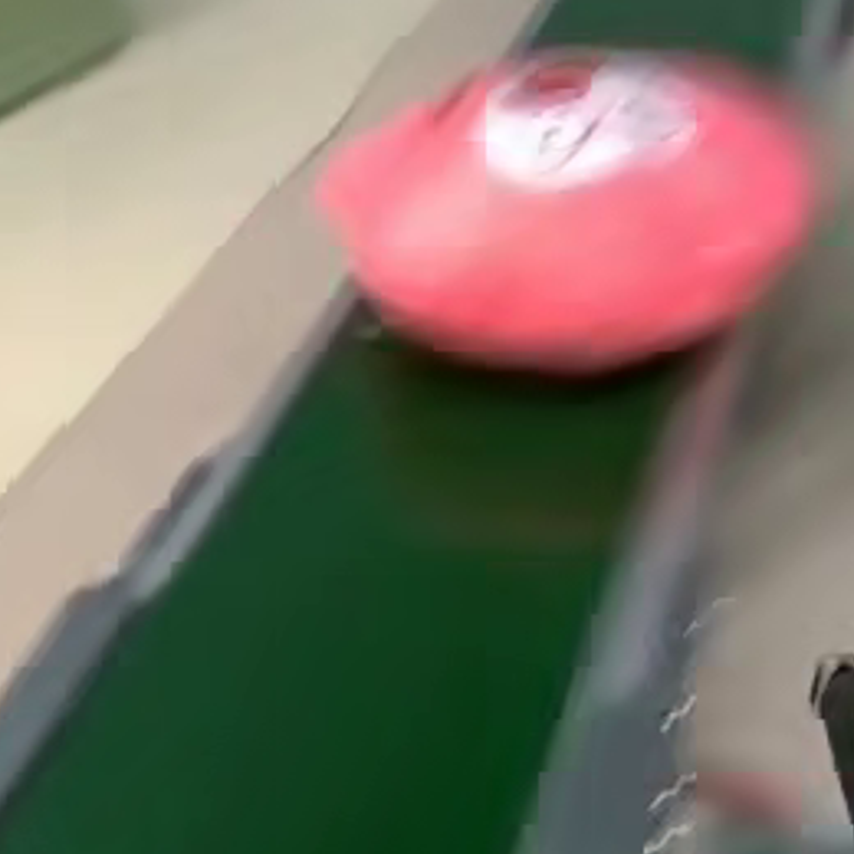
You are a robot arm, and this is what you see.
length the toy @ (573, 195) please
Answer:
10.1 cm
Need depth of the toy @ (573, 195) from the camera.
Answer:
25.7 cm
